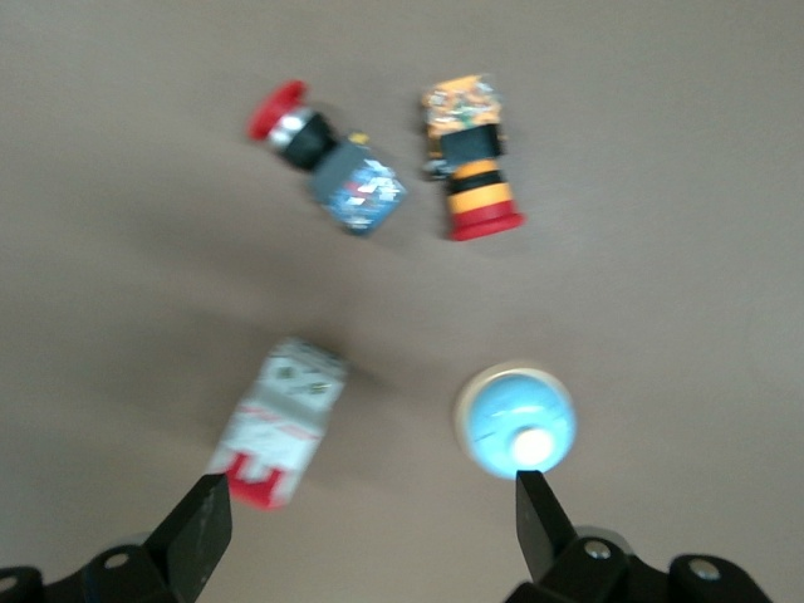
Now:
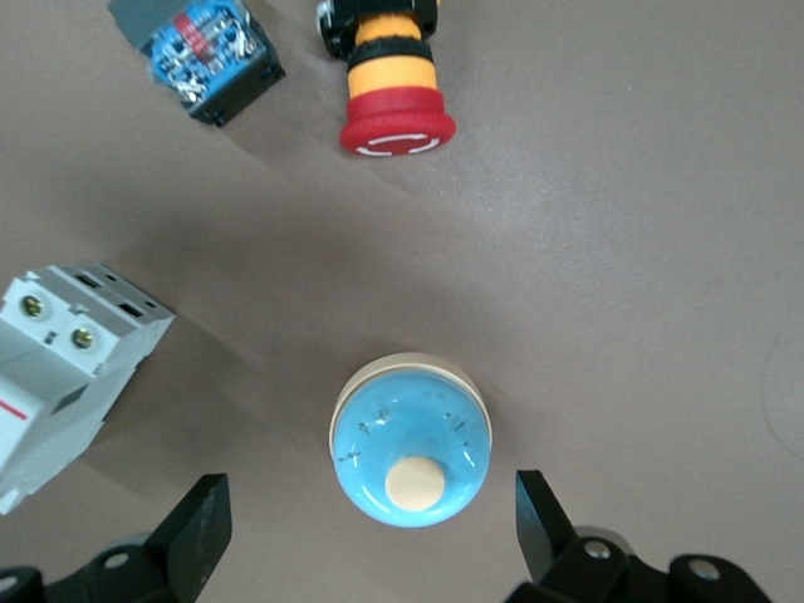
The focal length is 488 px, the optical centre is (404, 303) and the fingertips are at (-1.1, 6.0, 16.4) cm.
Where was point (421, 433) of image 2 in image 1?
[528, 414]
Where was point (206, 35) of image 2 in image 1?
[367, 191]
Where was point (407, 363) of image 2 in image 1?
[507, 370]
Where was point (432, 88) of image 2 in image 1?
[508, 199]
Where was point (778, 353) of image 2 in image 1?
[753, 324]
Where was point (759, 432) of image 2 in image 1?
[749, 381]
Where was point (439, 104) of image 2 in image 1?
[513, 208]
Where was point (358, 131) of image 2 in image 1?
[464, 235]
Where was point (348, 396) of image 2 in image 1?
[472, 398]
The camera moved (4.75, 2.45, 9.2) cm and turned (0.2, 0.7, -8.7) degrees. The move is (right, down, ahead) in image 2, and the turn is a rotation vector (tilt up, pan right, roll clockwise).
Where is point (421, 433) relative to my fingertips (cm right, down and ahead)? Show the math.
In image 1: (528, 414)
Lens distortion: small
Without the rotation = (528, 414) rotated by (-0.2, -0.7, 8.7) degrees = (504, 432)
Shift in x = 504 - 421 = 83 px
Pixels from centre = 504 - 404 = 100 px
Depth = (focal length × move right - pixels from centre × move ahead) / shift = (488 × 4.75 - 100 × 9.2) / 83 = (2318 - 920) / 83 = 1398 / 83 = 16.8 cm
Right of the camera = (x - centre x) × depth / focal length = (421 - 404) × 16.8 / 488 = 0.6 cm
Down from the camera = (y - centre y) × depth / focal length = (433 - 303) × 16.8 / 488 = 4.5 cm
From the fingertips = (right, down, depth) - fingertips = (0.6, 4.5, 16.8) - (-1.1, 6.0, 16.4) = (1.7, -1.5, 0.4) cm
Is that point where the fingertips would close? maybe
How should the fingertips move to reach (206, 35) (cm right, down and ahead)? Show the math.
In image 1: (367, 191)
Lens distortion: small
Without the rotation = (367, 191) rotated by (-0.2, -0.7, 8.7) degrees = (378, 188)
Shift in x = 378 - 206 = 172 px
Pixels from centre = 378 - 404 = -26 px
Depth = (focal length × move right - pixels from centre × move ahead) / shift = (488 × 4.75 - (-26) × 9.2) / 172 = (2318 - (-239.2)) / 172 = 2557.2 / 172 = 14.9 cm
Right of the camera = (x - centre x) × depth / focal length = (206 - 404) × 14.9 / 488 = -6.0 cm
Down from the camera = (y - centre y) × depth / focal length = (35 - 303) × 14.9 / 488 = -8.2 cm
From the fingertips = (right, down, depth) - fingertips = (-6.0, -8.2, 14.9) - (-1.1, 6.0, 16.4) = (-4.9, -14.2, -1.5) cm
Is that point where the fingertips would close? no
